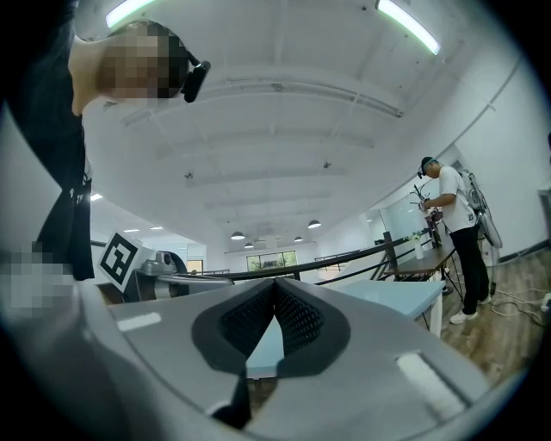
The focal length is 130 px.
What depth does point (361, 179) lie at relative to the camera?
146.99 inches

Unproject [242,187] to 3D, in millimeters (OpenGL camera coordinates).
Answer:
(-1166, 960, -4315)

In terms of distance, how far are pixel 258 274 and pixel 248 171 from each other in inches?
126.74

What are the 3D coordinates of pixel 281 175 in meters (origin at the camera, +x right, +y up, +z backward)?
(0.171, 1.251, -3.949)

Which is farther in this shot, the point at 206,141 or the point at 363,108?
the point at 206,141

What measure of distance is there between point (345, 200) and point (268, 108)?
164.93 inches

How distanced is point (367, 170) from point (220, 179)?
4512 millimetres

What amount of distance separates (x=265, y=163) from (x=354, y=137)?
8.238ft

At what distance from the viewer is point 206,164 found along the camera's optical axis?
3088mm

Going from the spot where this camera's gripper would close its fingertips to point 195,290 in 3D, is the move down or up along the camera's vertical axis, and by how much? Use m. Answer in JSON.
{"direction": "down", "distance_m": 0.048}

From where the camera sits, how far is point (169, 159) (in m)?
2.537

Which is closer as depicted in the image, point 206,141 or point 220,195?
point 206,141

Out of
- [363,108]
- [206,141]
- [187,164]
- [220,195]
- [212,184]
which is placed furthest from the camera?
[220,195]

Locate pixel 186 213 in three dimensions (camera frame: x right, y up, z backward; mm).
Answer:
(-3581, 87, -4576)

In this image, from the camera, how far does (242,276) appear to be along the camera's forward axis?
1.210 m

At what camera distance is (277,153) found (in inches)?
127.16

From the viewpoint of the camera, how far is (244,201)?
514.7cm

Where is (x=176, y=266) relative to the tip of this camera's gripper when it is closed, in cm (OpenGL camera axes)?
(-48.0, -19.8, -41.5)

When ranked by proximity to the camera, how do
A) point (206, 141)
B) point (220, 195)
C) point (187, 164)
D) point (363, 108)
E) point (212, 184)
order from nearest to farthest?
1. point (363, 108)
2. point (206, 141)
3. point (187, 164)
4. point (212, 184)
5. point (220, 195)

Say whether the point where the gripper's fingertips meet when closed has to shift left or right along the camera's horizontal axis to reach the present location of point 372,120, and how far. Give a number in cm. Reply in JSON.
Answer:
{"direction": "right", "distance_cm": 226.8}

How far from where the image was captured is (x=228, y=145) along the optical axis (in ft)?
8.637

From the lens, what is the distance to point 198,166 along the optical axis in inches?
121.55

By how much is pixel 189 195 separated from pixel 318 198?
5139 mm

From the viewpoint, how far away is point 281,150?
3127 mm

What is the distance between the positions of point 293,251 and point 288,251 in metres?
0.239

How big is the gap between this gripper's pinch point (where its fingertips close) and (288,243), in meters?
7.353

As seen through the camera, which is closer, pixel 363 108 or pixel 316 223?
pixel 363 108
